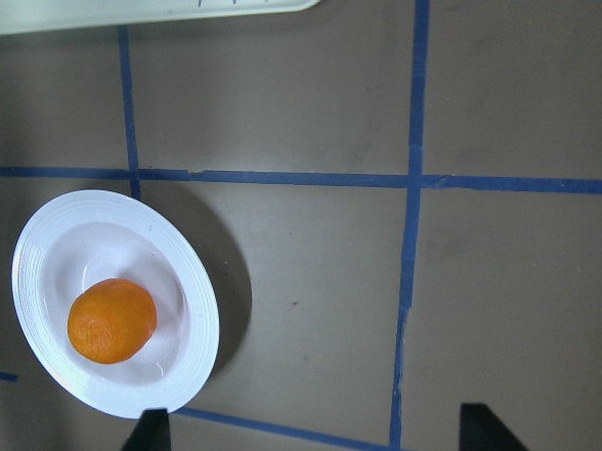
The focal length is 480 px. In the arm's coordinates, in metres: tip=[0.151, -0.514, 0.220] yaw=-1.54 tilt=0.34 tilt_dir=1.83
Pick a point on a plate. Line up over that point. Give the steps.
Plate: pixel (88, 237)
Where the gripper would land: (389, 262)
Error right in the picture ≈ -0.271 m
Error up in the picture ≈ 0.015 m
Picture right, in the arm's axes = (cos(yaw), sin(yaw)) = (cos(-1.54), sin(-1.54)) = (0.031, -1.000)
Picture up, in the arm's axes = (-sin(yaw), cos(yaw)) = (1.000, 0.031)
Move = error right × picture right + error up × picture up = -0.271 × (0.031, -1.000) + 0.015 × (1.000, 0.031) = (0.007, 0.271) m
Target = tip + move = (0.151, -0.514) + (0.007, 0.271) = (0.158, -0.243) m
Length of the move = √(0.007² + 0.271²) = 0.271 m
Lined up to begin with (within 0.02 m)? 0.271 ≥ 0.02, so no
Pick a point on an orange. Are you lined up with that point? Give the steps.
Orange: pixel (112, 321)
Where the gripper would land: (389, 262)
Error right in the picture ≈ -0.217 m
Error up in the picture ≈ -0.046 m
Picture right, in the arm's axes = (cos(yaw), sin(yaw)) = (cos(-1.54), sin(-1.54)) = (0.031, -1.000)
Picture up, in the arm's axes = (-sin(yaw), cos(yaw)) = (1.000, 0.031)
Move = error right × picture right + error up × picture up = -0.217 × (0.031, -1.000) + (-0.046) × (1.000, 0.031) = (-0.053, 0.216) m
Target = tip + move = (0.151, -0.514) + (-0.053, 0.216) = (0.098, -0.298) m
Length of the move = √((-0.053)² + 0.216²) = 0.222 m
Lined up (within 0.02 m)? 0.222 ≥ 0.02, so no
